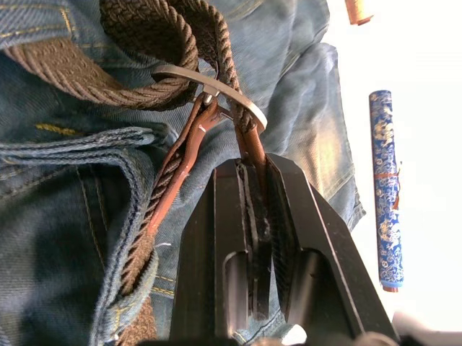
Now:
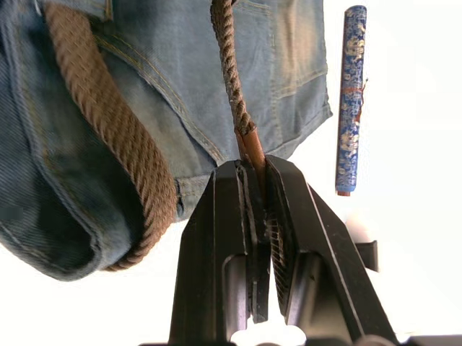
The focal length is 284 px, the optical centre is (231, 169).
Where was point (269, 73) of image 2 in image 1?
hidden
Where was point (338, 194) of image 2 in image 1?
[384, 289]
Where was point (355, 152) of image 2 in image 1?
[397, 243]
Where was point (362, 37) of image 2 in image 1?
[389, 121]
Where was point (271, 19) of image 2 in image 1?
hidden
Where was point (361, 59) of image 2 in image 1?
[392, 143]
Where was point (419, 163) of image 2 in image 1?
out of view
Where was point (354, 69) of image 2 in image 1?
[385, 154]
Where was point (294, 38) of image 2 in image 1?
[314, 162]
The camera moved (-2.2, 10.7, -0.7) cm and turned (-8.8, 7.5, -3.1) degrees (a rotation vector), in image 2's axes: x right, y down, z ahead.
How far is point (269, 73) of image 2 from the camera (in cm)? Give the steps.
In image 1: hidden, so can't triangulate
Estimated depth ≈ 30.1 cm
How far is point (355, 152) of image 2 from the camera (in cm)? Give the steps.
In image 1: (397, 243)
Lens distortion: small
With the camera's turn undone = (397, 243) rotated by (8.8, -7.5, 3.1) degrees = (344, 202)
Parallax in y = 202 − 152 = 50 px
Pixels from centre = 202 − 169 = 33 px
Depth = (focal length × move down − pixels from centre × move ahead) ÷ parallax = (284 × 10.7 − 33 × (-0.7)) ÷ 50 = (3038.8 − (-23.1)) ÷ 50 = 3061.9 ÷ 50 = 61.2 cm
